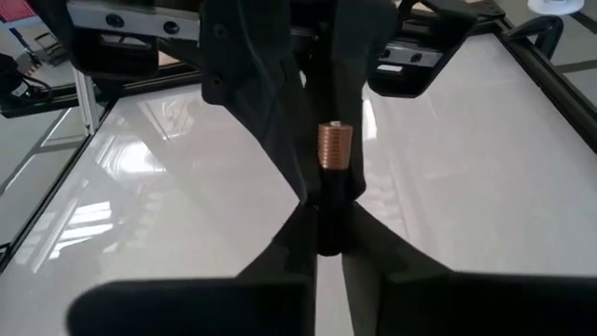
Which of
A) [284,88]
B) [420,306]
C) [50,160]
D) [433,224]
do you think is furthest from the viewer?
[50,160]

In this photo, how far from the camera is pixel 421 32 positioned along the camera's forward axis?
5.81 inches

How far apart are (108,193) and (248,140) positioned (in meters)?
0.226

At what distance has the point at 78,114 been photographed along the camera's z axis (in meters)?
0.640

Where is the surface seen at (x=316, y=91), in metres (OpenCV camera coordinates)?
(0.008, -0.028, 0.113)

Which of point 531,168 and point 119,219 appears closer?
point 531,168

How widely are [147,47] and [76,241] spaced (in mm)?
381

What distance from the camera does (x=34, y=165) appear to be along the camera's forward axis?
548 millimetres

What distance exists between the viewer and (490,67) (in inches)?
18.71

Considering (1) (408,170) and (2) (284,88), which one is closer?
(2) (284,88)

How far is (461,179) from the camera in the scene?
34.7 cm

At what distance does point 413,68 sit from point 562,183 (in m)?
0.276

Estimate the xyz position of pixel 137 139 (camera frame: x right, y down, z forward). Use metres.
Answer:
(-0.281, -0.051, 0.531)

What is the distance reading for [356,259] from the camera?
76 mm

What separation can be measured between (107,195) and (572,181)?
1.950 ft

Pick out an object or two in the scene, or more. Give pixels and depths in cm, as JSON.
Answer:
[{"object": "single battery", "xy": [333, 147], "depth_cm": 9.2}]

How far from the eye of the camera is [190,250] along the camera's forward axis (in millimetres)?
354

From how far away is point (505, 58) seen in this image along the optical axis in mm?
486
